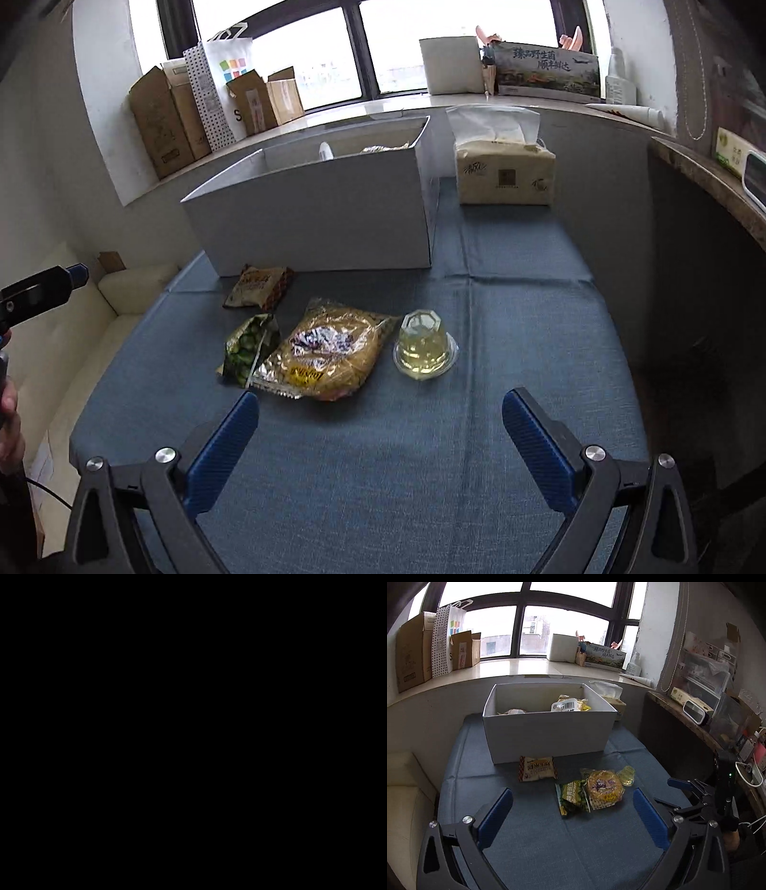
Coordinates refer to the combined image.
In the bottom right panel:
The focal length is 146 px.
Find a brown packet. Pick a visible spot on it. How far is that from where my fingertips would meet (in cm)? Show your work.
Where the fingertips would meet: at (573, 784), depth ≈ 13.1 cm
Brown packet: at (536, 768), depth ≈ 28.5 cm
Ahead = object depth − fingertip depth = 28.5 − 13.1 = 15.4 cm
Right of the fingertips ≈ -7.4 cm
Down from the fingertips ≈ 0.9 cm
Distance = √(ahead² + right² + down²) = √(15.4² + (-7.4)² + 0.9²) = 17.1 cm
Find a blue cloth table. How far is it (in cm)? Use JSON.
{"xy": [553, 842], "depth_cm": 19.3}
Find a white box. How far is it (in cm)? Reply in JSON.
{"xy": [548, 733], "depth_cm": 29.0}
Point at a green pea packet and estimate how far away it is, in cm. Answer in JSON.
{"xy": [572, 798], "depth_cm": 23.8}
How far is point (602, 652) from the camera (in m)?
0.750
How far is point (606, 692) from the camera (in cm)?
49.5
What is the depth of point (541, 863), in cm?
16.3
